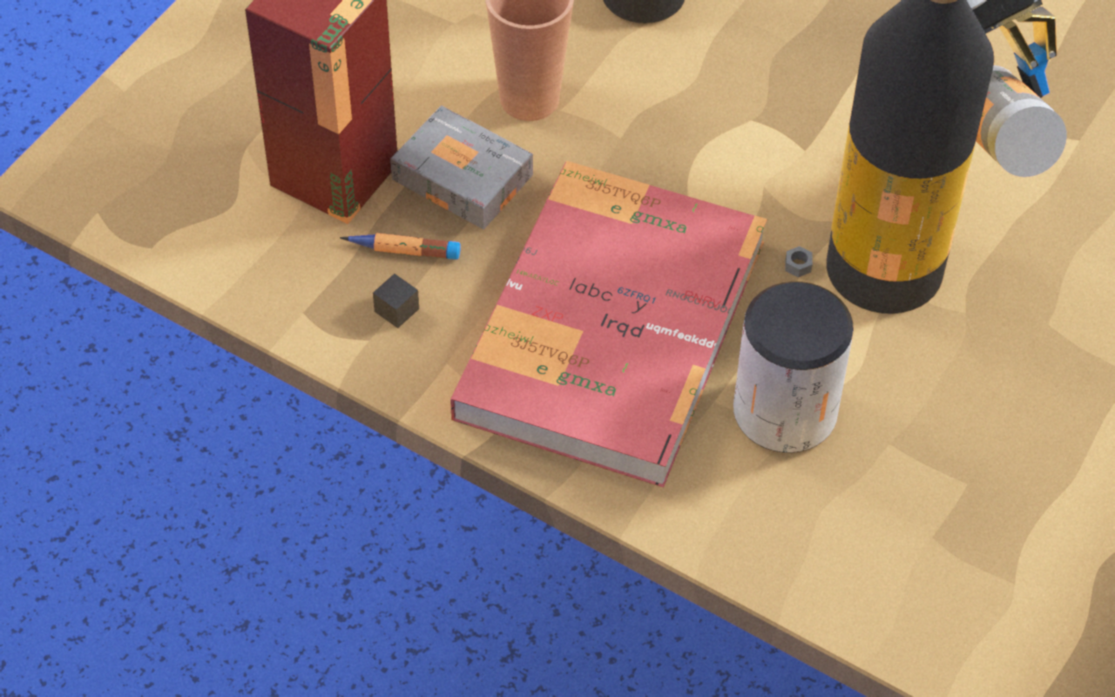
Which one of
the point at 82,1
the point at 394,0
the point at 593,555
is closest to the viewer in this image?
the point at 394,0

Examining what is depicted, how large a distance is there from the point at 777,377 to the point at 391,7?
0.521 m

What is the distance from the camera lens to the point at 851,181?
5.330ft

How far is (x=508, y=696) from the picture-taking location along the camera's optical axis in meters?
2.256

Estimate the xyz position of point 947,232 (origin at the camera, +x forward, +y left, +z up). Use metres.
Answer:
(1.652, -0.278, 0.083)

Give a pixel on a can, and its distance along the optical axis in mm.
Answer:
[792, 366], 1549 mm

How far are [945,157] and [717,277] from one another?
20.6 centimetres

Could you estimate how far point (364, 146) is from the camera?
1.717 metres

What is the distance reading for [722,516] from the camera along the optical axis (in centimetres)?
160.5

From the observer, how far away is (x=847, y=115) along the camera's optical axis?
1821mm

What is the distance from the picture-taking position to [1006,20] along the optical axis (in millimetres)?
1660

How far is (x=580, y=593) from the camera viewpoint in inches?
91.49

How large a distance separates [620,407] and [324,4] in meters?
0.349

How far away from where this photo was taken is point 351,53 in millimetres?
1628

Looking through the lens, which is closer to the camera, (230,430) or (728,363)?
(728,363)

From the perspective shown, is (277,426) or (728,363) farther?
(277,426)

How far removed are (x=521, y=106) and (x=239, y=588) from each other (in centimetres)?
73.6

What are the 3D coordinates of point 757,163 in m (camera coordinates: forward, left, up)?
(1.792, -0.154, 0.143)
